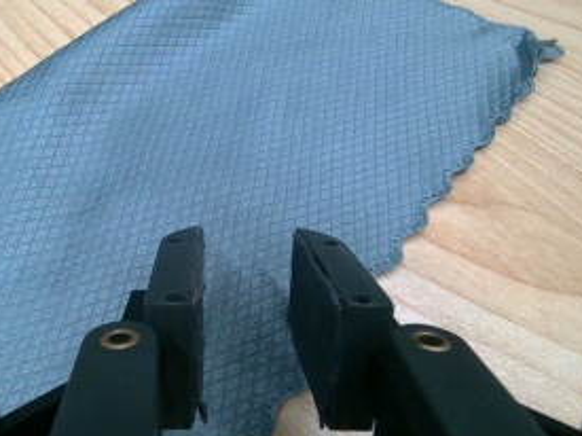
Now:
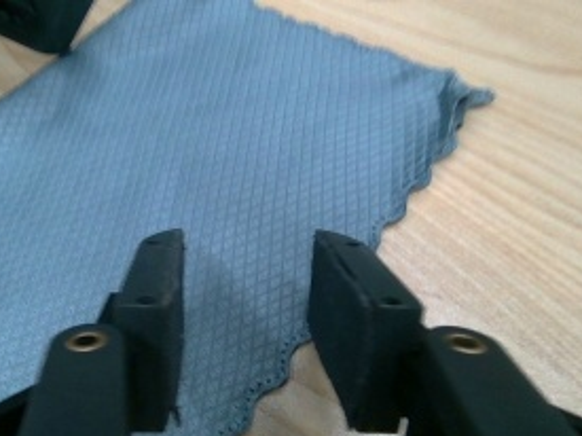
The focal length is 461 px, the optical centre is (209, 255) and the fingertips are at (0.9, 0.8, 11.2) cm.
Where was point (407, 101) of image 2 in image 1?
[488, 51]
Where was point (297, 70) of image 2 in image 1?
[385, 20]
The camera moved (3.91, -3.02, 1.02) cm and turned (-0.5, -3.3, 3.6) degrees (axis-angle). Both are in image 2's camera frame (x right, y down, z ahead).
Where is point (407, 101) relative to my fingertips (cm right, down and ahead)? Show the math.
Match in image 1: (488, 51)
Lens distortion: small
With the camera's turn undone = (488, 51) rotated by (0.5, 3.3, -3.6) degrees = (513, 20)
Shift in x = 513 - 407 = 106 px
Pixels from centre = 513 - 209 = 304 px
Depth = (focal length * move right - pixels from centre * move ahead) / shift = (461 * 3.91 - 304 * 1.02) / 106 = (1802.51 - 310.08) / 106 = 1492.43 / 106 = 14.1 cm
Right of the camera = (x - centre x) * depth / focal length = (407 - 209) * 14.1 / 461 = 6.1 cm
Down from the camera = (y - centre y) * depth / focal length = (101 - 255) * 14.1 / 461 = -4.7 cm
From the fingertips = (right, down, depth) - fingertips = (6.1, -4.7, 14.1) - (0.9, 0.8, 11.2) = (5.2, -5.5, 2.9) cm
Between the fingers? no
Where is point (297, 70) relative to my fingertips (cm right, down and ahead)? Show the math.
Match in image 1: (385, 20)
Lens distortion: small
With the camera's turn undone = (385, 20) rotated by (0.5, 3.3, -3.6) degrees = (401, -2)
Shift in x = 401 - 297 = 104 px
Pixels from centre = 401 - 209 = 192 px
Depth = (focal length * move right - pixels from centre * move ahead) / shift = (461 * 3.91 - 192 * 1.02) / 104 = (1802.51 - 195.84) / 104 = 1606.67 / 104 = 15.4 cm
Right of the camera = (x - centre x) * depth / focal length = (297 - 209) * 15.4 / 461 = 2.9 cm
Down from the camera = (y - centre y) * depth / focal length = (70 - 255) * 15.4 / 461 = -6.2 cm
From the fingertips = (right, down, depth) - fingertips = (2.9, -6.2, 15.4) - (0.9, 0.8, 11.2) = (2.0, -7.0, 4.2) cm
Between the fingers? no
